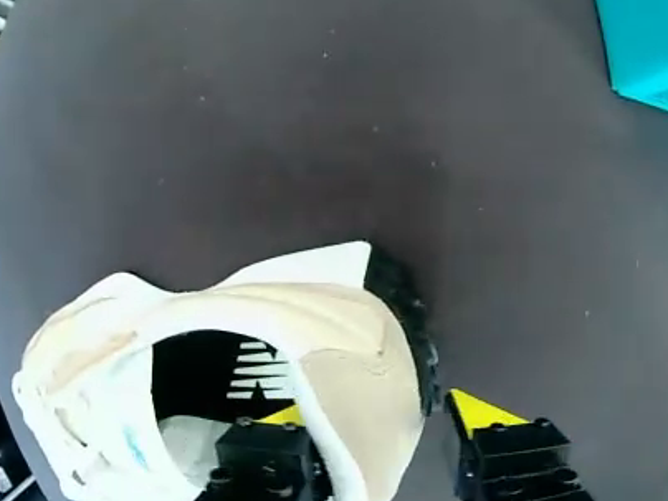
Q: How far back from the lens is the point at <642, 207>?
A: About 5.9 inches
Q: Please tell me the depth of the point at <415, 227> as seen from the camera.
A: About 6.8 inches
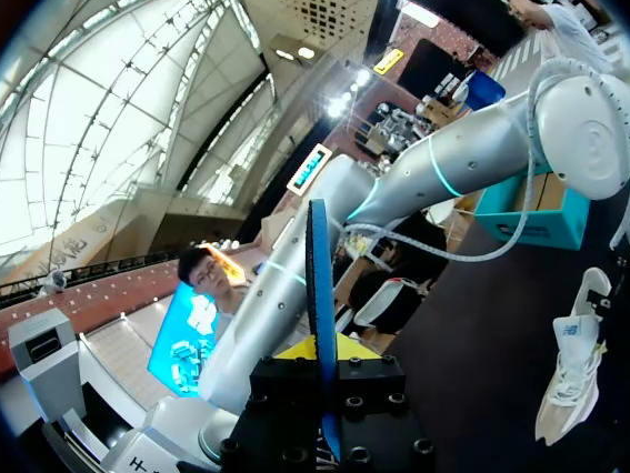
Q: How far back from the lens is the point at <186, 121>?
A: About 167.4 inches
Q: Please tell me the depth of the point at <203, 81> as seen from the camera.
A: About 152.7 inches
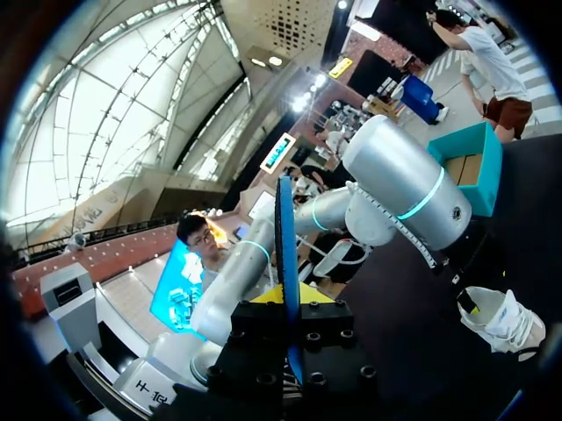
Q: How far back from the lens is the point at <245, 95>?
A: About 221.4 inches
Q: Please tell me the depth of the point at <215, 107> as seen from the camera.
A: About 197.3 inches
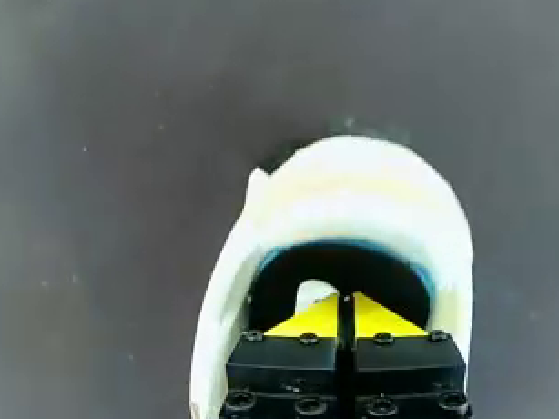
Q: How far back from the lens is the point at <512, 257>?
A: About 7.1 inches
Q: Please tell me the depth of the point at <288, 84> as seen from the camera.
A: About 7.6 inches
